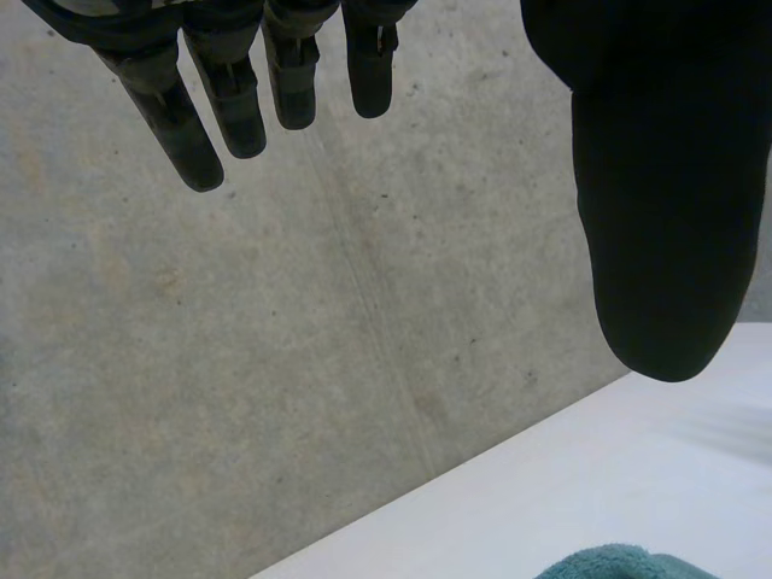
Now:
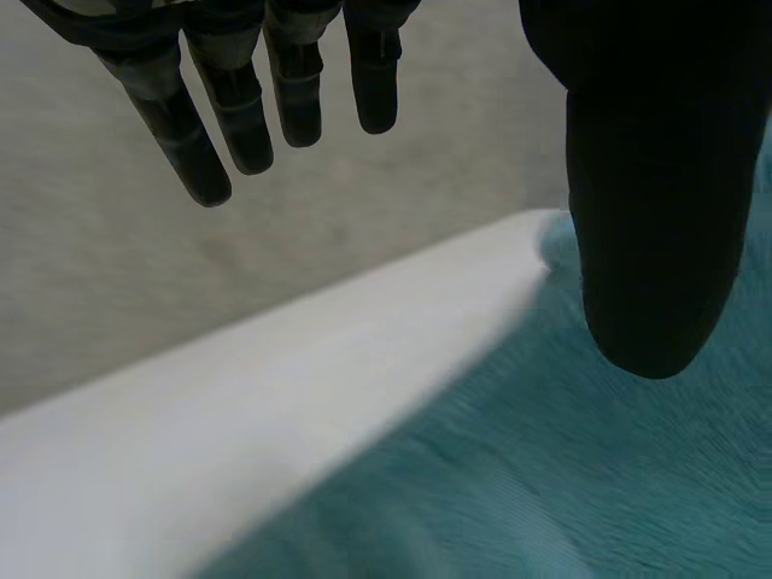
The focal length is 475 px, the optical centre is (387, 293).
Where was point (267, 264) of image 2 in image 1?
[470, 413]
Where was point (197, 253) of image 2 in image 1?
[413, 410]
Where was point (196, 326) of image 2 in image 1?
[414, 474]
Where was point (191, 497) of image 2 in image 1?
out of view
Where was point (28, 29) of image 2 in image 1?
[296, 257]
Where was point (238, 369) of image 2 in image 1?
[464, 526]
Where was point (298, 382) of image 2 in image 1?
[528, 549]
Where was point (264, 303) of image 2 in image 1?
[470, 448]
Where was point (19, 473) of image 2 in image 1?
out of view
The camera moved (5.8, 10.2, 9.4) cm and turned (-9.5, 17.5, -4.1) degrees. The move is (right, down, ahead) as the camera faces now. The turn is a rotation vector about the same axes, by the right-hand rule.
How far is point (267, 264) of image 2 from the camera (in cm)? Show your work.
Match in image 1: (470, 413)
Lens distortion: small
Corrected for the turn = (470, 413) rotated by (9.5, -17.5, 4.1) degrees = (317, 331)
Disparity in y = 331 - 264 = 67 px
Pixels from centre = 331 - 293 = 38 px
Depth = (focal length * move down - pixels from centre * move ahead) / disparity = (475 * 10.2 - 38 * 9.4) / 67 = (4845 - 357.2) / 67 = 4487.8 / 67 = 67.0 cm
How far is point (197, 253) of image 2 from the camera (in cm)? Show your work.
Match in image 1: (413, 410)
Lens distortion: small
Corrected for the turn = (413, 410) rotated by (9.5, -17.5, 4.1) degrees = (261, 327)
Disparity in y = 327 - 253 = 74 px
Pixels from centre = 327 - 293 = 34 px
Depth = (focal length * move down - pixels from centre * move ahead) / disparity = (475 * 10.2 - 34 * 9.4) / 74 = (4845 - 319.6) / 74 = 4525.4 / 74 = 61.2 cm
